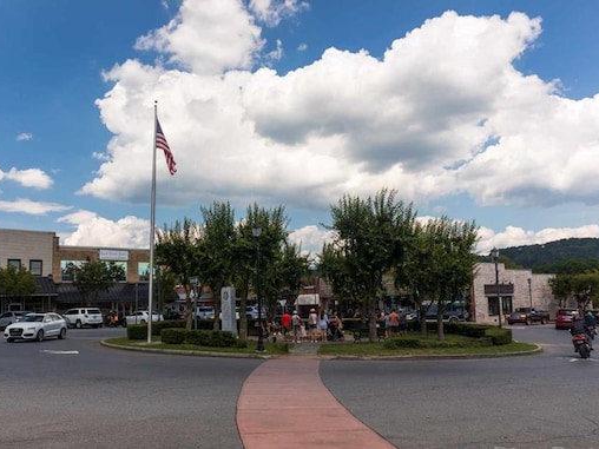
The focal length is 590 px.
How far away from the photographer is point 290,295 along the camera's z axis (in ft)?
170

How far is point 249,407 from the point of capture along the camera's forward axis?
34.2 feet

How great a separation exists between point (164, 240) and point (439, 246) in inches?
580

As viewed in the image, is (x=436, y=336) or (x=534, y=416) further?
(x=436, y=336)

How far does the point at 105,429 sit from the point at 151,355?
14003mm

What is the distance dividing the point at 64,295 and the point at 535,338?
4439 cm

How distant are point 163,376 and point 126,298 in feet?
171

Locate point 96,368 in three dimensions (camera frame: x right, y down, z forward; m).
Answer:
(-5.94, 4.21, 17.11)

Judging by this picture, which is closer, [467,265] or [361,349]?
[361,349]

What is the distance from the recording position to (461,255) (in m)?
28.9

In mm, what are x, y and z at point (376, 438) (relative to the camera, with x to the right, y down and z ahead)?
(1035, 2886, 8064)

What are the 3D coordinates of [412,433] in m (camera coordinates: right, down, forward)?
(1.58, 2.94, 8.48)

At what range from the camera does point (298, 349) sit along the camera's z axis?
24578mm

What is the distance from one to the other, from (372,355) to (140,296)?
49.3 metres

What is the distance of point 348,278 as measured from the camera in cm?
2946

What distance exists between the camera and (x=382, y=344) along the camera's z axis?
24867 millimetres

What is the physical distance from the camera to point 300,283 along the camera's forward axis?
138ft

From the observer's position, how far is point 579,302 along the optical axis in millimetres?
69297

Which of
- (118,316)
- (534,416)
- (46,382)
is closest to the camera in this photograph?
(534,416)

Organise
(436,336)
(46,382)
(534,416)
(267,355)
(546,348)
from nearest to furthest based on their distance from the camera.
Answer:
1. (534,416)
2. (46,382)
3. (267,355)
4. (546,348)
5. (436,336)

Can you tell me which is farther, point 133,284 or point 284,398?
point 133,284

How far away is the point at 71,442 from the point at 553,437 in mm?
6502

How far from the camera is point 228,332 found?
78.0 ft
